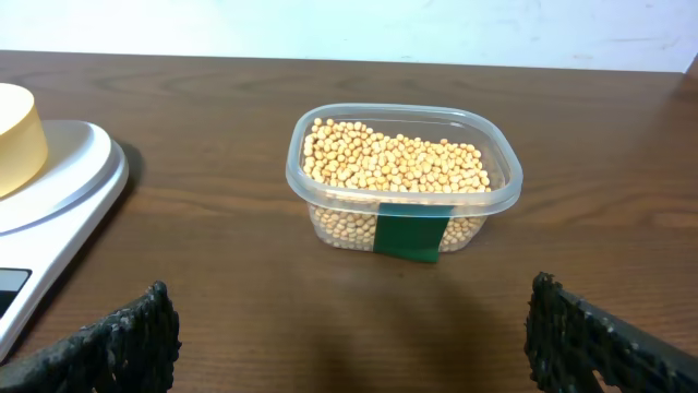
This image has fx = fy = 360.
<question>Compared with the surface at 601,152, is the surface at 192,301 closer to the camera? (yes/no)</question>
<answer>yes</answer>
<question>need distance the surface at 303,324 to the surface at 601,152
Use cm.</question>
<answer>approximately 36.1 centimeters</answer>
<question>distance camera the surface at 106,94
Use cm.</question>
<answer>approximately 45.2 centimeters</answer>
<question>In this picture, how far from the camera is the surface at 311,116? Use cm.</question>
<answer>approximately 27.7 centimeters</answer>
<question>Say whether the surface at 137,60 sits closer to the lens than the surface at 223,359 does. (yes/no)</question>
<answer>no</answer>
